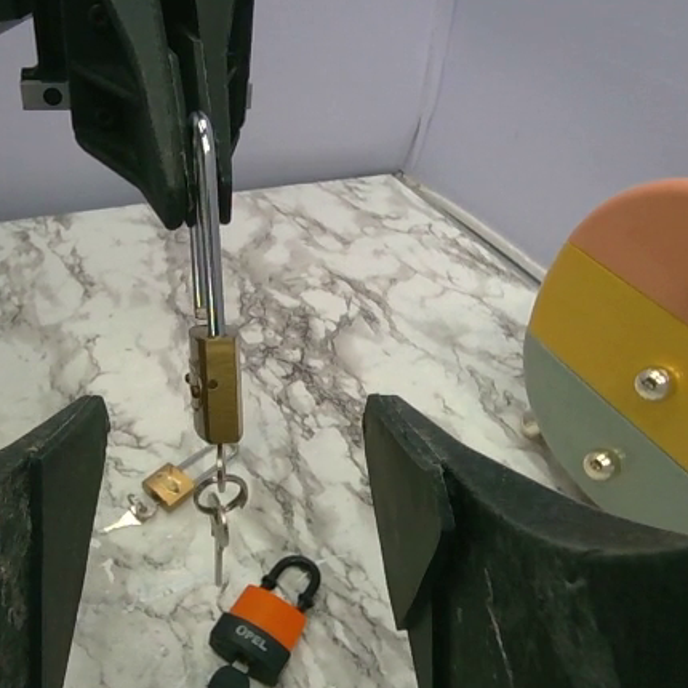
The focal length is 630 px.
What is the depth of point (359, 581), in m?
0.415
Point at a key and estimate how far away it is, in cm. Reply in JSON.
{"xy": [228, 677], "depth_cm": 34.5}
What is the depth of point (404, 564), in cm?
11.3
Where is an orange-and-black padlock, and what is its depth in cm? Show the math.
Pixel: (256, 636)
Edge pixels: (238, 596), (302, 630)
Span in pixels = sqrt((302 - 238)^2 + (630 - 596)^2) = 72 px
Real span: about 4.2 cm
Depth = focal length * real span / span in pixels = 630 * 4.2 / 72 = 36.8 cm
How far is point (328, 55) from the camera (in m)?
0.816
